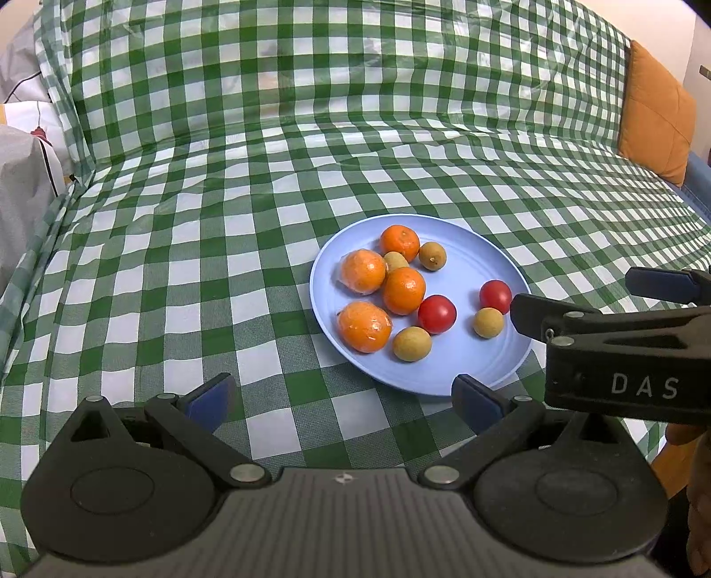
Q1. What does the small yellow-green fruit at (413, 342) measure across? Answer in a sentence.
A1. It's about 2.8 cm across.

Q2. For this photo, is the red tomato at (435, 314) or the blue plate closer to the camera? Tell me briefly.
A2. The red tomato, by the look of it.

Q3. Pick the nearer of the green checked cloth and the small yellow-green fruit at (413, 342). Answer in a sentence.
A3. The nearer one is the small yellow-green fruit.

